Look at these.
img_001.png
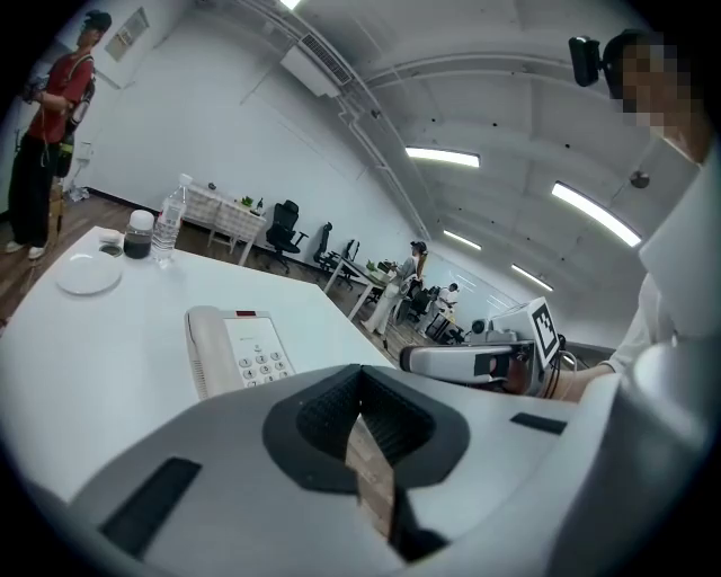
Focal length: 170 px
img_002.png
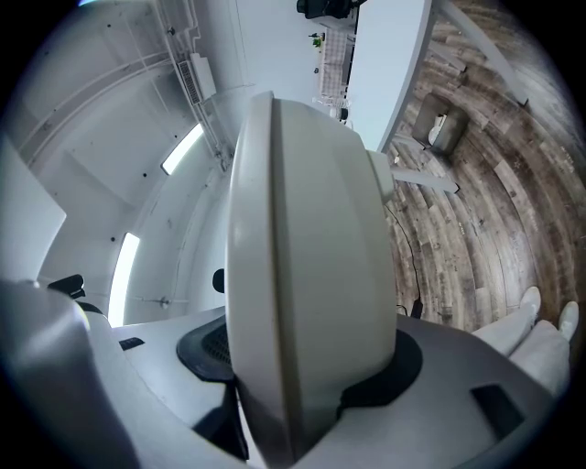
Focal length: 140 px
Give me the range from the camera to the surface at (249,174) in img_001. 2.15 metres
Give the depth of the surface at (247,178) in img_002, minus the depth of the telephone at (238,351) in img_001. -0.17 metres
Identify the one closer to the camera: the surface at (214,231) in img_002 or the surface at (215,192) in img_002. The surface at (214,231) in img_002
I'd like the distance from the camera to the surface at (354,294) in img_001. 4.11 metres
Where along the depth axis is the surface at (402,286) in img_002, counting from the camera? 1.09 metres
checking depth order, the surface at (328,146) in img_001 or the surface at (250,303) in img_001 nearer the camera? The surface at (250,303) in img_001
